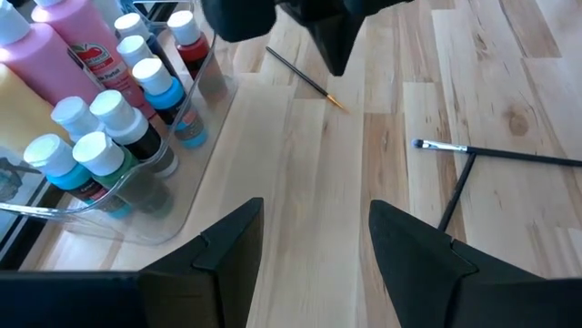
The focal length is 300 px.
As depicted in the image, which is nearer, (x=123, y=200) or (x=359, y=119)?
(x=123, y=200)

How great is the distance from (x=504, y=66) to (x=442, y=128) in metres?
0.123

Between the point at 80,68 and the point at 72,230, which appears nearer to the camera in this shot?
the point at 80,68

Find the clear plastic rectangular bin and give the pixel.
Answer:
(196, 108)

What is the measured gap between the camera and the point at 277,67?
386 mm

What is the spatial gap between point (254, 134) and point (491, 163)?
241 mm

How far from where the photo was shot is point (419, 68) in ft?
1.158

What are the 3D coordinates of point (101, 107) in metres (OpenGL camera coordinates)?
(-0.152, 0.046, -0.231)

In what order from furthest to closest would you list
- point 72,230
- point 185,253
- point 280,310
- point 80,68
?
point 72,230
point 80,68
point 280,310
point 185,253

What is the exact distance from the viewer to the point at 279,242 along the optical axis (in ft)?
0.863

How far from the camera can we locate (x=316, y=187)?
28.7 cm

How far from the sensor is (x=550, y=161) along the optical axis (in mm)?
268

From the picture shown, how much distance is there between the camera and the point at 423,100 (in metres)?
0.327

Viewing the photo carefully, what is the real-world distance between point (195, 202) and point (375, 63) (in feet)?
0.885

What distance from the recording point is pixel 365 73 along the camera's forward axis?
36.1 cm

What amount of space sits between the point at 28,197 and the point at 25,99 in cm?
14.5

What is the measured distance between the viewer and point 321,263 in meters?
0.249

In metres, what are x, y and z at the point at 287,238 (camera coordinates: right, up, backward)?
(-0.005, -0.064, -0.264)
